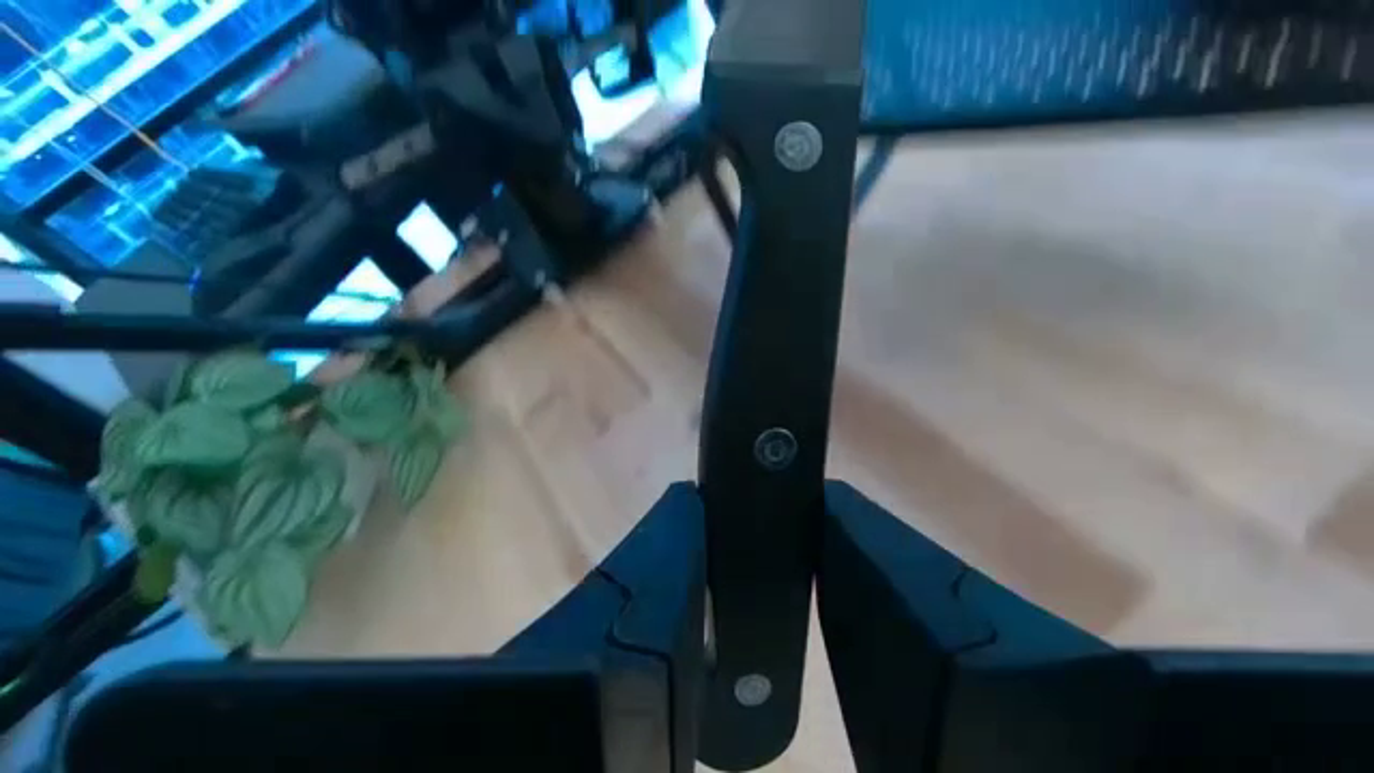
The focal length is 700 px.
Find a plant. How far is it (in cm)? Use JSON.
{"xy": [222, 475], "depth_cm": 40.9}
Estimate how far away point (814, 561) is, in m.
0.097
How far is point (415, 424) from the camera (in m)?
0.462
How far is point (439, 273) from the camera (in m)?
0.707
